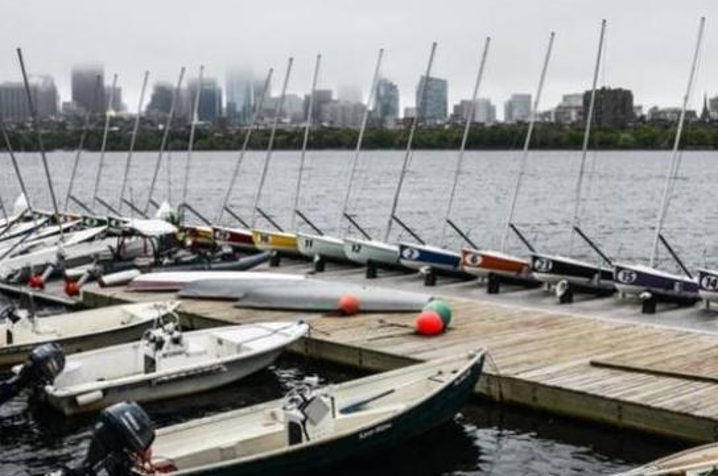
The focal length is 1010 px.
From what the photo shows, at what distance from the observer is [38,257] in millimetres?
37435

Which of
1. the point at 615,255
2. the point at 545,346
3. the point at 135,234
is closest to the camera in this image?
the point at 545,346

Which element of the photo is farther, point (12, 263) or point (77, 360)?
point (12, 263)

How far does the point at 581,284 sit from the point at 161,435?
14283mm

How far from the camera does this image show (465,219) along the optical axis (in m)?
77.5

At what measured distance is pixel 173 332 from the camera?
72.3 feet

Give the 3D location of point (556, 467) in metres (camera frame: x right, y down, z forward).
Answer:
(3.17, 3.70, 15.89)

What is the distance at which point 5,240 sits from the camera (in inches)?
1685

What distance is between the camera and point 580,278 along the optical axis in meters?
26.9

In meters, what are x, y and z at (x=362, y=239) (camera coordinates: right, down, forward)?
(0.15, 0.05, 33.76)

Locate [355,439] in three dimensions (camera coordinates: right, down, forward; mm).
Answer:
(-38, 3198, 15966)

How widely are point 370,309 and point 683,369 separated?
9.34 m

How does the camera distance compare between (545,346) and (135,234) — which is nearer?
(545,346)

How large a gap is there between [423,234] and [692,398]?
51.3 meters

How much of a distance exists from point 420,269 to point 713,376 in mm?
14243

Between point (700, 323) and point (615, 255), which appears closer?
point (700, 323)

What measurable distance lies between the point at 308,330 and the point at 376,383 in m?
5.34

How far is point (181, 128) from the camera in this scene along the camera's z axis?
240ft

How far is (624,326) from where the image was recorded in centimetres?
2248

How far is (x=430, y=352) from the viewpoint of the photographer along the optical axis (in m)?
21.1

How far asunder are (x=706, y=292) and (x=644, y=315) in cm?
162

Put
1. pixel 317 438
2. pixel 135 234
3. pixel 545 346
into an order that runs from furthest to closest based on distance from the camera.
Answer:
pixel 135 234, pixel 545 346, pixel 317 438

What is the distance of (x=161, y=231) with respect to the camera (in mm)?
35615
